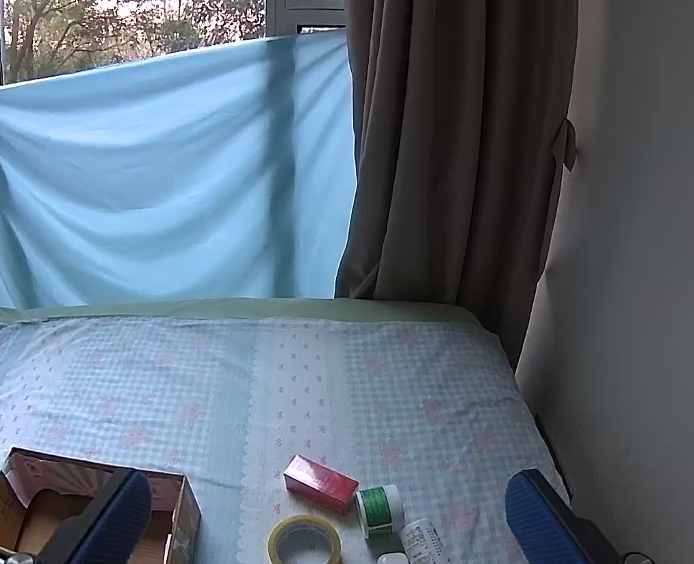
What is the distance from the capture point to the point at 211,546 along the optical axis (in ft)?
1.651

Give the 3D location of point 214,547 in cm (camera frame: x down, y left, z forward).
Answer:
(38.2, 19.3, 50.2)

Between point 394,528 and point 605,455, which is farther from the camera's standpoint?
point 605,455

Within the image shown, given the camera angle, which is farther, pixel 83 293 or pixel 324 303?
pixel 83 293

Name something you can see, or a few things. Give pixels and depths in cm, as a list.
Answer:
- bed (216, 380): 79.7 cm

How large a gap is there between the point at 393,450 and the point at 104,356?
0.670m

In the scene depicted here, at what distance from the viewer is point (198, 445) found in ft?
2.161

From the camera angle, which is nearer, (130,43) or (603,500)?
(603,500)

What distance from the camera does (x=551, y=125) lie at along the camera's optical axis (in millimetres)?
845

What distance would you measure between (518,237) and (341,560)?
837 millimetres

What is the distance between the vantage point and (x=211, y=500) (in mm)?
571

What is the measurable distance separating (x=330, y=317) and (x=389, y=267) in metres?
0.196

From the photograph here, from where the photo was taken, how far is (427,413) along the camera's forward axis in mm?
742

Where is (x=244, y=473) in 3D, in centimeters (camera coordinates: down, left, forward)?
(30.8, 16.7, 61.9)

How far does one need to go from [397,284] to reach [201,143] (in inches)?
25.81

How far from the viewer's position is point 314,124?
1.071 meters

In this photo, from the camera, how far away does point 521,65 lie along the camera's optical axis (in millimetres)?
814

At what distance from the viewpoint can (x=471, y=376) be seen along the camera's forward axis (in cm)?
83.0
